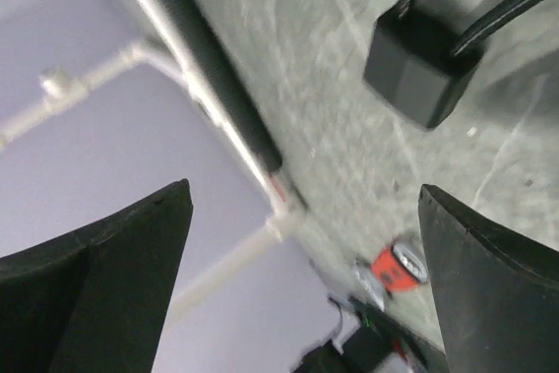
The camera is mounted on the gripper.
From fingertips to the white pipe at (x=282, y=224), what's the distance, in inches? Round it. 15 inches
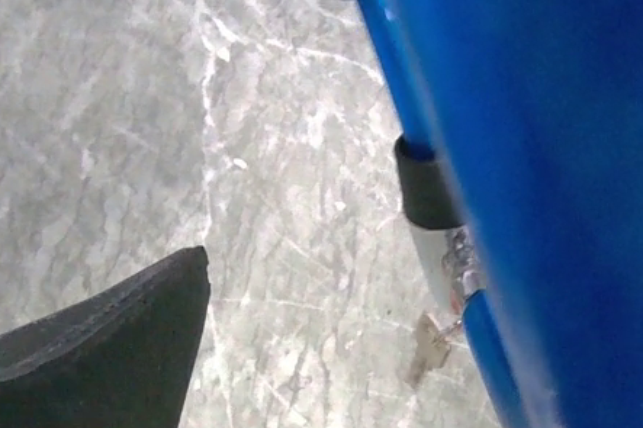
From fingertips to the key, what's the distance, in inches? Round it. 10 inches
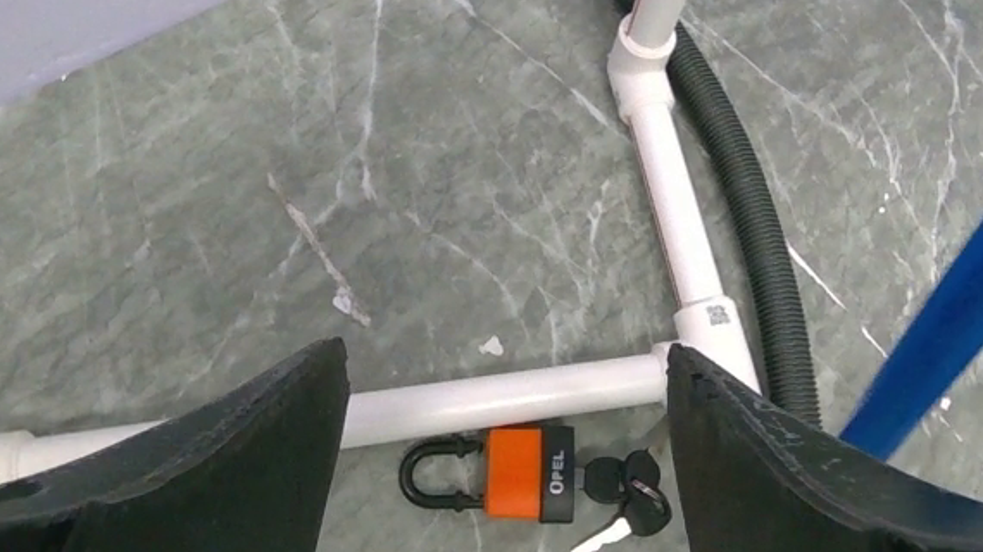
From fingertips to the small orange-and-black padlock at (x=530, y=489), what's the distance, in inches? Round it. 9 inches
